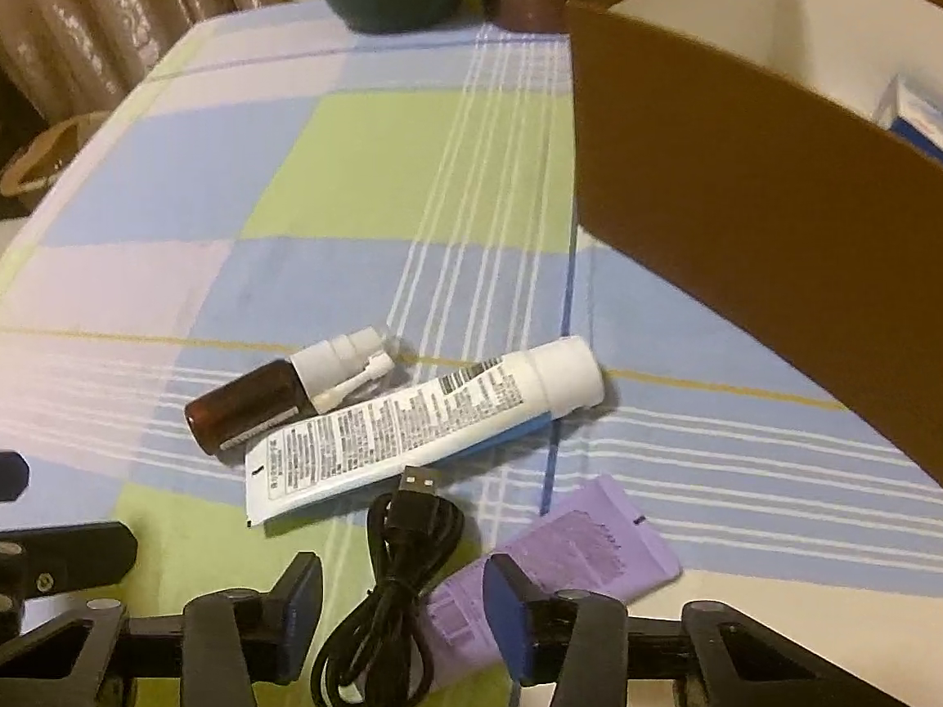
From the camera's view, relative to the small dark bottle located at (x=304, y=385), the barcoded label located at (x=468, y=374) is on the right.
The brown box located at (x=736, y=68), when compared with the small dark bottle in the photo, sits on the right.
versus the barcoded label, the brown box located at (x=736, y=68) in camera depth: closer
Pushing the brown box located at (x=736, y=68) to the small dark bottle moves it, in depth from the camera, farther
In this shot, the vertical image direction of the small dark bottle with respect to the brown box located at (x=736, y=68) is down.
